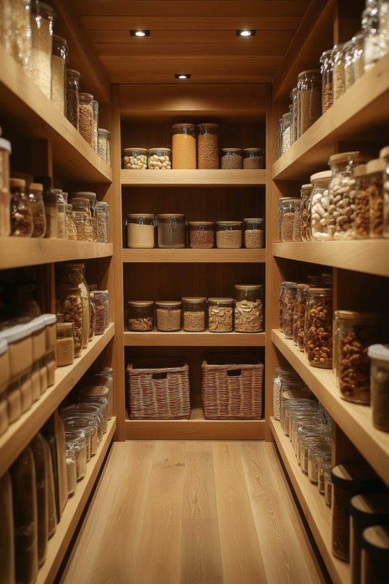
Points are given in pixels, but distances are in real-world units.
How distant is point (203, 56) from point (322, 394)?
5.61 feet

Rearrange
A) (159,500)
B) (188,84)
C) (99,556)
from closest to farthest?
(99,556) < (159,500) < (188,84)

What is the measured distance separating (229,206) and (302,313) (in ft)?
4.28

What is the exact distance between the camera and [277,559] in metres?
1.87

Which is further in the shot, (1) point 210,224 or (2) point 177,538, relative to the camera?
(1) point 210,224

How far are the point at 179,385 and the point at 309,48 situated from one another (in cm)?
189

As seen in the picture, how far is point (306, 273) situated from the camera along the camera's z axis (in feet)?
9.86

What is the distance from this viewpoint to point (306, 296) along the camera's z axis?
86.0 inches

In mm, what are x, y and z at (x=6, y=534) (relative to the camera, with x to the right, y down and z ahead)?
(-453, 583, 1233)

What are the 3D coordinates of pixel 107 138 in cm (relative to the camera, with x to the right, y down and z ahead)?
(-47, -83, 276)

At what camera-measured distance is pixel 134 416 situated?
3.03m

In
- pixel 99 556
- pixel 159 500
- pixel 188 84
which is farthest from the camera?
pixel 188 84

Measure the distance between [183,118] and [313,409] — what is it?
6.09 feet

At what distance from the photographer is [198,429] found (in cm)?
301

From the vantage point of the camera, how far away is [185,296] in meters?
3.32

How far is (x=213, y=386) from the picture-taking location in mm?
3010

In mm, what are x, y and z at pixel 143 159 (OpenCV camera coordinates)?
(-293, -766, 2959)

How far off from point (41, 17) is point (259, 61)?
133 centimetres

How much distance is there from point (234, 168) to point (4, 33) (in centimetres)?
191

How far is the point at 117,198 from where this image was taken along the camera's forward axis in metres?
2.91

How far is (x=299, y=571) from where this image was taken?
5.93ft

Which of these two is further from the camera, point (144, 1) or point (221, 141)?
point (221, 141)

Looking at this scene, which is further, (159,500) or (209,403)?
(209,403)
